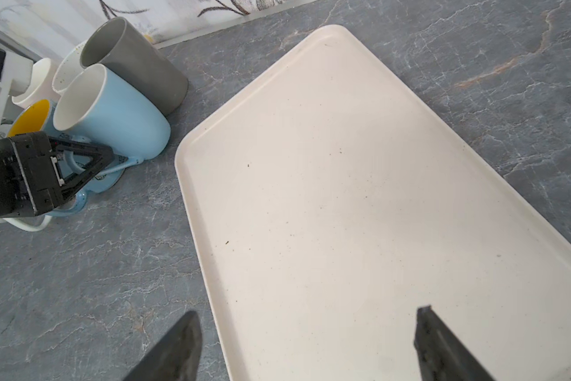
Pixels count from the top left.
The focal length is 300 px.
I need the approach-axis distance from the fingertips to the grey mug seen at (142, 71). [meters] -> 0.346m
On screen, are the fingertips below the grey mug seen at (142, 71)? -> yes
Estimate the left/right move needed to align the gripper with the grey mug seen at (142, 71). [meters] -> left 0.219m
